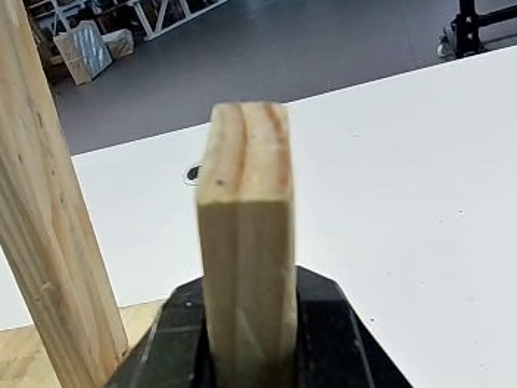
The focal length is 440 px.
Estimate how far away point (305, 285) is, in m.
0.079
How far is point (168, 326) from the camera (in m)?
0.071
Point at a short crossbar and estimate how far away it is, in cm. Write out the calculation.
Pixel: (248, 196)
Opposite edges: (211, 346), (295, 343)
Size in pixels = √((295 − 211)² + (346 − 343)²) = 84 px
True size ≈ 1.2 cm
Depth = focal length × true size ÷ size in pixels = 440 × 1.2 ÷ 84 = 6.3 cm
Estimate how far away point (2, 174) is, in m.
0.149
